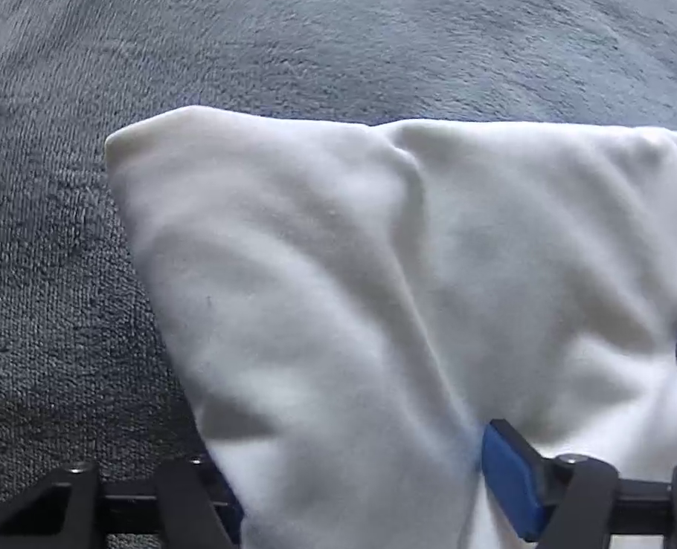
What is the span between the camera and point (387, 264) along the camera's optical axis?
0.152 m

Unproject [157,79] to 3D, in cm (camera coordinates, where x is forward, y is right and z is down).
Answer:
(19.8, -7.0, -7.5)

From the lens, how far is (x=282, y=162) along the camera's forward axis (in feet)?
0.488

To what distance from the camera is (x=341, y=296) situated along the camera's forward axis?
145 millimetres

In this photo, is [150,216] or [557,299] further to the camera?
[557,299]

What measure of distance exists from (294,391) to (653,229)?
15.0 centimetres

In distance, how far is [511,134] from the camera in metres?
0.177

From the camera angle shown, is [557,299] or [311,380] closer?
[311,380]

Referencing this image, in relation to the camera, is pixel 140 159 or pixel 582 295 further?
pixel 582 295

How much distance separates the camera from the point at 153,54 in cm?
19.9

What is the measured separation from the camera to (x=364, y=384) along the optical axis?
141 millimetres

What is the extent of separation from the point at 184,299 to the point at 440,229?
0.079 m

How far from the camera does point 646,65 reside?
11.49 inches

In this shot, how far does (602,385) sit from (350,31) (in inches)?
6.96

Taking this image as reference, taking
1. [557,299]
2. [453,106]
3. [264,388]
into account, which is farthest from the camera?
[453,106]

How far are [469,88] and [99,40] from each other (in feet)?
0.529

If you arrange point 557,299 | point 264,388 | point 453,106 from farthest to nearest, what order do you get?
point 453,106
point 557,299
point 264,388

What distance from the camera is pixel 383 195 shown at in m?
0.158

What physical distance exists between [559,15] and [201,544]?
31.2cm

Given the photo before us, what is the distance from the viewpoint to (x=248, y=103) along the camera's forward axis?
0.676 ft

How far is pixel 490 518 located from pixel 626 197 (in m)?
0.125

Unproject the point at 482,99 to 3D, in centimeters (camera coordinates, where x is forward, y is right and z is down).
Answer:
(24.0, 6.4, -8.1)

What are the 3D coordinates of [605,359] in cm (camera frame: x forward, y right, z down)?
(17.6, 9.2, 2.9)
